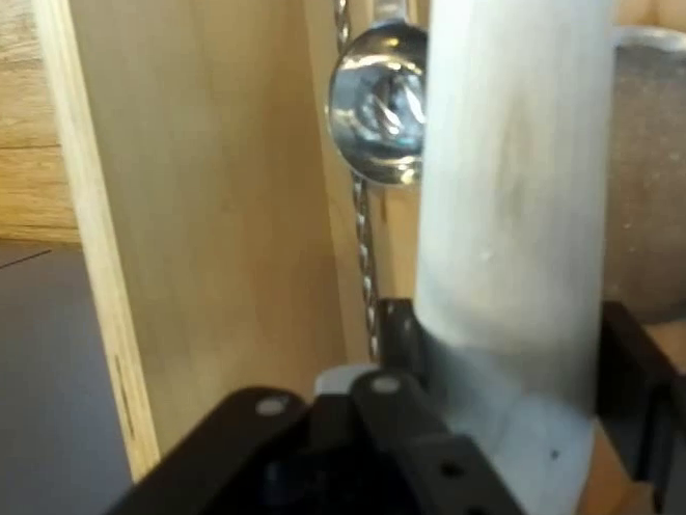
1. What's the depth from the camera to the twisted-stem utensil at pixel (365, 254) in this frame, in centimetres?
24.6 centimetres
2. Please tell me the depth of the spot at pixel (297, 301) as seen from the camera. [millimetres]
233 millimetres
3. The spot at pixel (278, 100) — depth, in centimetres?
22.2 centimetres
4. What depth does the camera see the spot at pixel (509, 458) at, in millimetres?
153 millimetres
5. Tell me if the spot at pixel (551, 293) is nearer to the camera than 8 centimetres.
no
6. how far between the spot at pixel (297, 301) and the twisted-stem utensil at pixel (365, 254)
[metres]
0.029 metres
